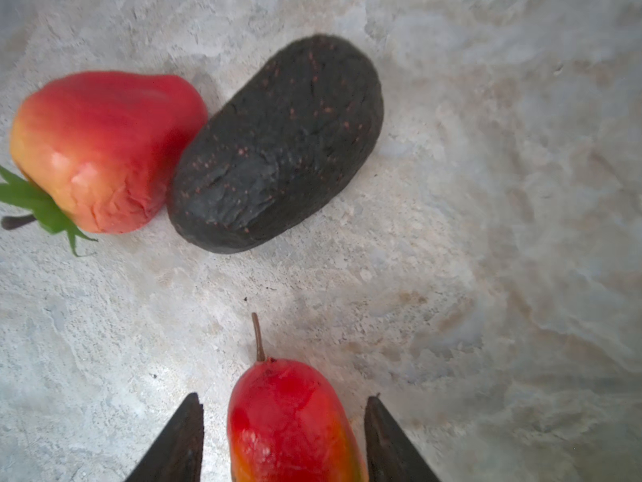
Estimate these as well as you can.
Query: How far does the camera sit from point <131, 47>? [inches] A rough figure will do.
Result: That's 6 inches.
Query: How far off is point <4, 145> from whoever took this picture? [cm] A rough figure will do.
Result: Roughly 14 centimeters from the viewpoint.
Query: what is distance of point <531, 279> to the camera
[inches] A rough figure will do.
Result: The depth is 5 inches.
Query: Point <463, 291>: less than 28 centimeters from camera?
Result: Yes
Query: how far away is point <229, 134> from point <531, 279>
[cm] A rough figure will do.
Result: My estimate is 14 centimeters.
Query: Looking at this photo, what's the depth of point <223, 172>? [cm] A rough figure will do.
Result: Roughly 9 centimeters.
